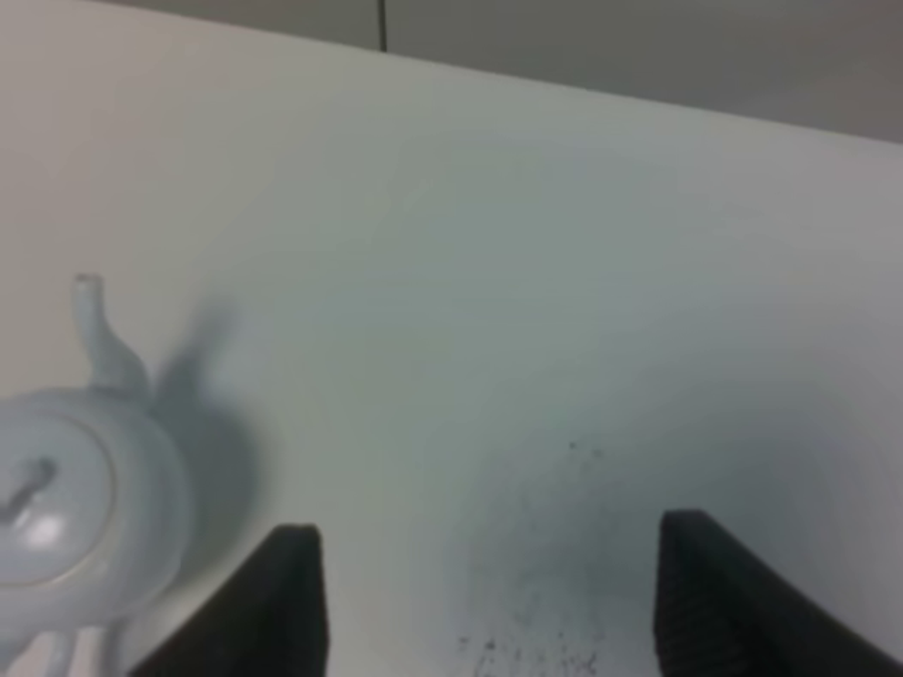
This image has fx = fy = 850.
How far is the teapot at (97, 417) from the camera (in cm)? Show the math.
Physical span: about 9.8 cm
Opposite edges: (97, 277), (97, 625)
Span in pixels = 625 - 277 = 348 px
Distance = focal length * physical span / span in pixels = 850 * 9.8 / 348 = 23.9 cm
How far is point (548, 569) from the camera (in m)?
0.295
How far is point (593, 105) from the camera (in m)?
0.353
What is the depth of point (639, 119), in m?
0.351
